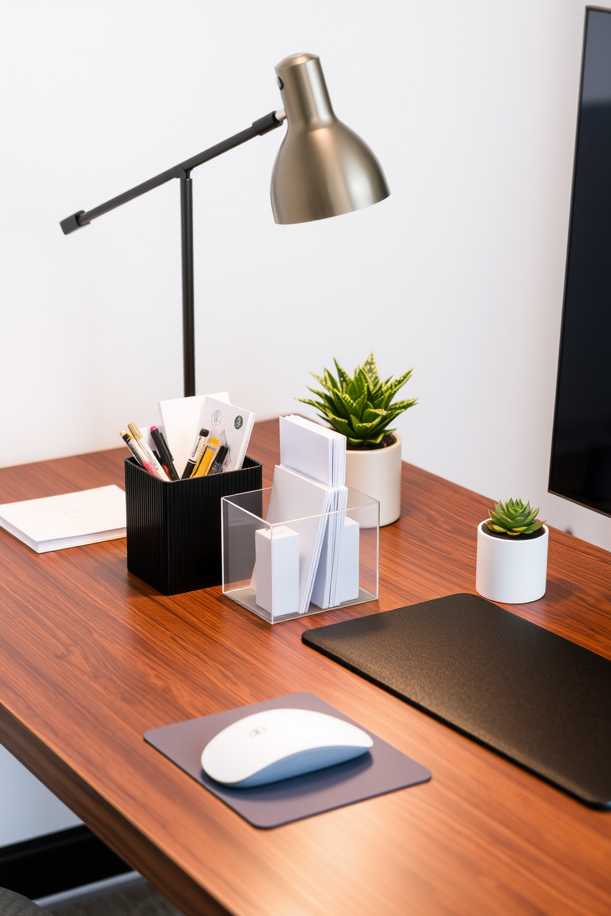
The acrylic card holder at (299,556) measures 0.10 meters across.
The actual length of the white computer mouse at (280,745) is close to 0.11 meters.
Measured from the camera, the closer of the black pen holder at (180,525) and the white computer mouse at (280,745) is the white computer mouse.
